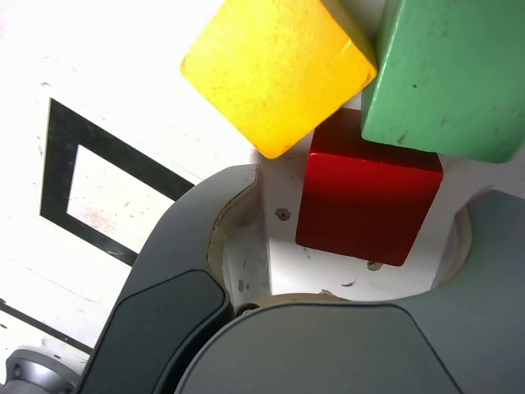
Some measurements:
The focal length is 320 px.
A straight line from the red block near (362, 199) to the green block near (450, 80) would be four centimetres long.
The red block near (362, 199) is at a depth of ten centimetres.
